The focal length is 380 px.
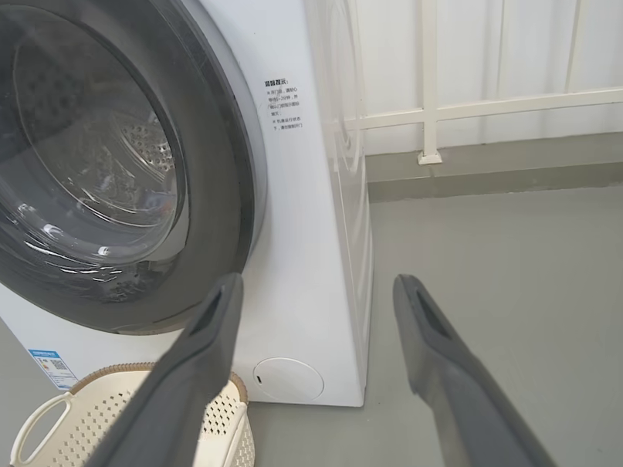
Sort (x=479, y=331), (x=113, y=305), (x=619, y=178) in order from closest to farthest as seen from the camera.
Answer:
(x=113, y=305)
(x=479, y=331)
(x=619, y=178)

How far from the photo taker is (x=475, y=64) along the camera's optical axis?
1.017 m

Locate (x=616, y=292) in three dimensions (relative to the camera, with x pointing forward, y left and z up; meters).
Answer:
(0.694, -0.563, -0.109)

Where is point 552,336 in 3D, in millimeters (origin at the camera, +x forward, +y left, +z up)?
(634, -402, -172)

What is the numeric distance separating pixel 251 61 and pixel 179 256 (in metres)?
0.220

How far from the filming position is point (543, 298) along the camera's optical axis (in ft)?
2.349

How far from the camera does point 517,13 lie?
3.082 feet

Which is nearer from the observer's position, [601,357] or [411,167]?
[601,357]

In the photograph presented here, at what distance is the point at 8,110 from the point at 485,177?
109.1 centimetres

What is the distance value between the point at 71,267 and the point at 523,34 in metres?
1.137

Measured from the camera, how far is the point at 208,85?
0.292 metres

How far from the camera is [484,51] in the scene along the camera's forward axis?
99.7 cm

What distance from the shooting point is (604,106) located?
1079 millimetres

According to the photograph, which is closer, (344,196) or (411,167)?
(344,196)

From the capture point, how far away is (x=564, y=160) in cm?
105.2

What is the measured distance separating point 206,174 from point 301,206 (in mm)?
104

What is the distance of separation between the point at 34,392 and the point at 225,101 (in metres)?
0.754

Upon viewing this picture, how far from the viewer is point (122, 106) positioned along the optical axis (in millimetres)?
395

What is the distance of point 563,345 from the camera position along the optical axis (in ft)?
2.011

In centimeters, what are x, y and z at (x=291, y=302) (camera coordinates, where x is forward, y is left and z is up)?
(47.1, 2.5, -8.7)

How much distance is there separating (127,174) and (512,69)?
1024mm

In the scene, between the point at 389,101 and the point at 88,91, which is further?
the point at 389,101

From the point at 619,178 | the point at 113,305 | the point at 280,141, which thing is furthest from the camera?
the point at 619,178
